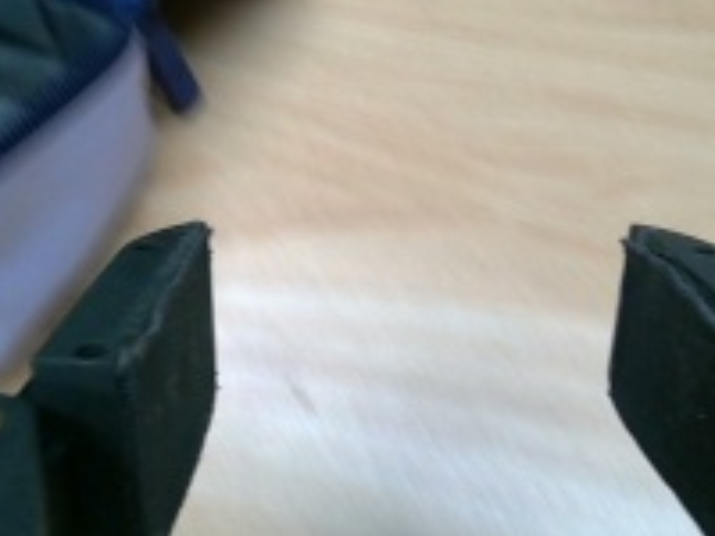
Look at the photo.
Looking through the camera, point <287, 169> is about 190 mm away.
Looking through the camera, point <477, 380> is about 156 mm away.
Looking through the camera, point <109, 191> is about 163 mm away.
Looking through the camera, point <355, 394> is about 154 mm away.
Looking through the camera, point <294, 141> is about 197 mm away.
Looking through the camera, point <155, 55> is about 191 mm away.
